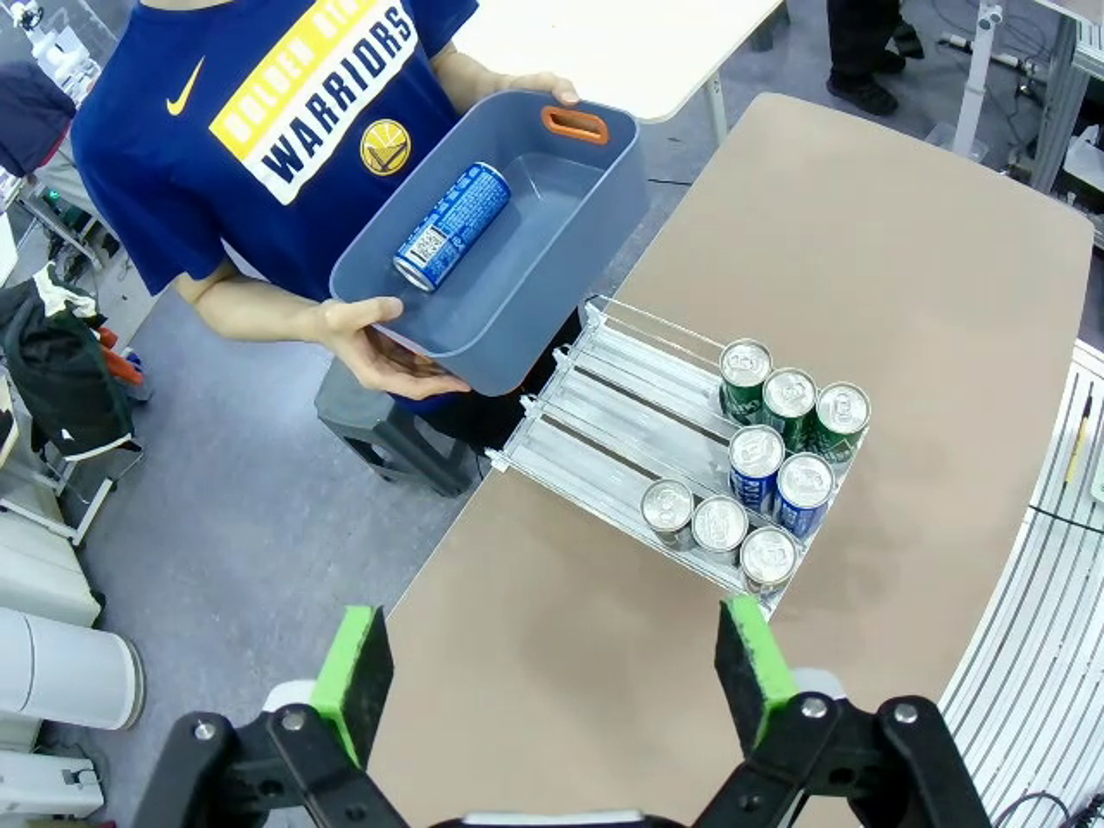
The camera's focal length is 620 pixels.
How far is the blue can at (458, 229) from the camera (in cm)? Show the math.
Physical span ≈ 5.1 cm
Endpoints: (433, 209), (473, 242)
Apparent span = √((473 - 433)² + (242 - 209)²) = 52 px
Distance = focal length × physical span / apparent span = 620 × 5.1 / 52 = 60.8 cm
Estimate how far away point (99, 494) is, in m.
2.20
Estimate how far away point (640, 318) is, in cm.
79.8
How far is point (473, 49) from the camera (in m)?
1.20
